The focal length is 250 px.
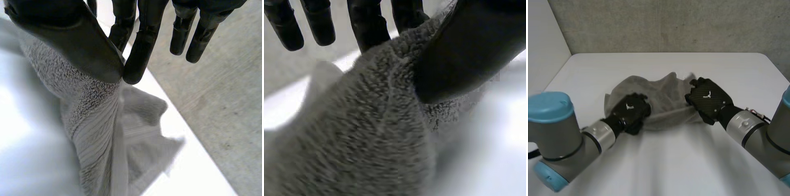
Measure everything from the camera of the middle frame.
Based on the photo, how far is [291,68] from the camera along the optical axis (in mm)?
703

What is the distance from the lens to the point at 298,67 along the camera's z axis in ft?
2.35

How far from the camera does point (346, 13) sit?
820 millimetres

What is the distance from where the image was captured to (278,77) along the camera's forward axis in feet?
2.23

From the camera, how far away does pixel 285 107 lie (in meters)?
0.53

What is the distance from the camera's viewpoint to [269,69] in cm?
66.3

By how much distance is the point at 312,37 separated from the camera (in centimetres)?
73.8

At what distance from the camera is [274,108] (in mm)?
550
